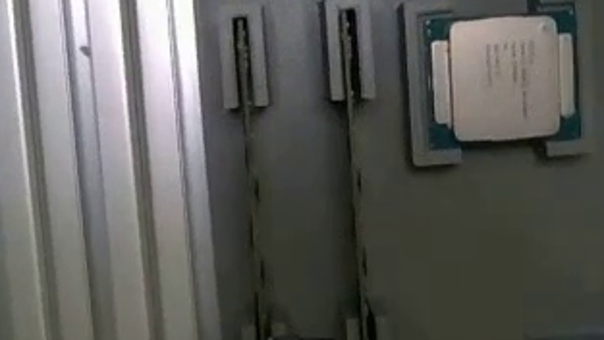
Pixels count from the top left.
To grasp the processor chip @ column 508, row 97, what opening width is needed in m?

0.037 metres

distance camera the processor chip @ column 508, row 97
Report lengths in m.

0.262 metres

